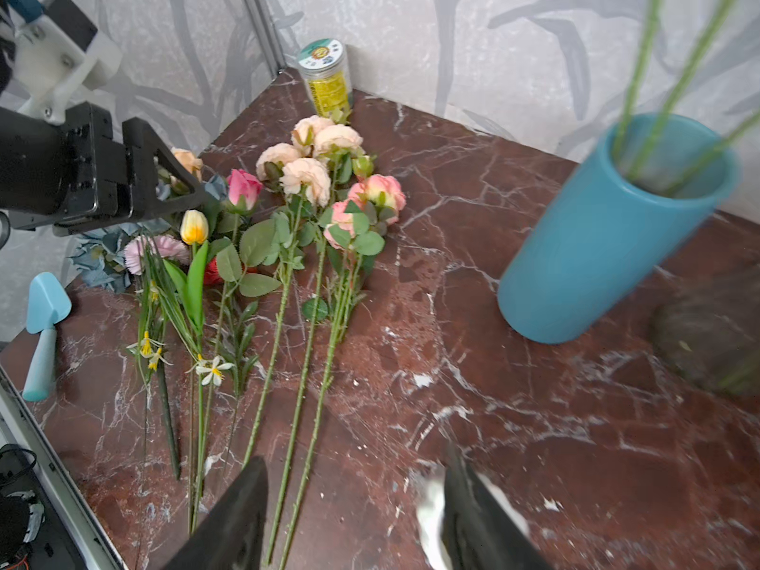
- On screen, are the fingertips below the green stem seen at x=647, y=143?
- Yes.
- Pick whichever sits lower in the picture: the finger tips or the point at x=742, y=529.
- In the picture, the point at x=742, y=529 appears lower than the finger tips.
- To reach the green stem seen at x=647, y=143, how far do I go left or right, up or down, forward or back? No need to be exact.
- 7 inches to the right, 3 inches up and 6 inches forward, relative to the hand.
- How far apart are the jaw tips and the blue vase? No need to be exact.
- My estimate: 9 inches.
